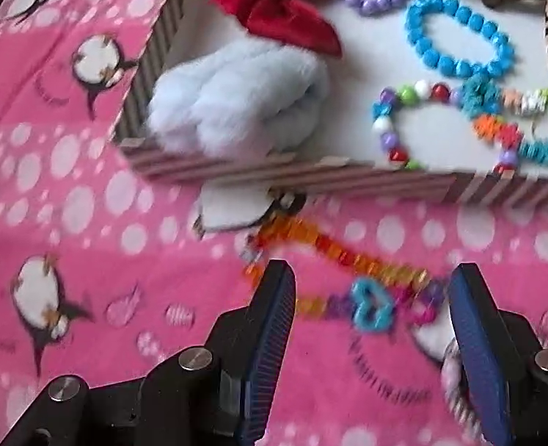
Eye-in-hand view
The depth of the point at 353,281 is 18.8 centimetres.
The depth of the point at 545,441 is 6.0 centimetres.
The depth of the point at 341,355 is 17.9 centimetres.
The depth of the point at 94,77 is 24.4 centimetres.
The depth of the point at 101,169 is 22.3 centimetres.
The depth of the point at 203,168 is 19.3 centimetres.
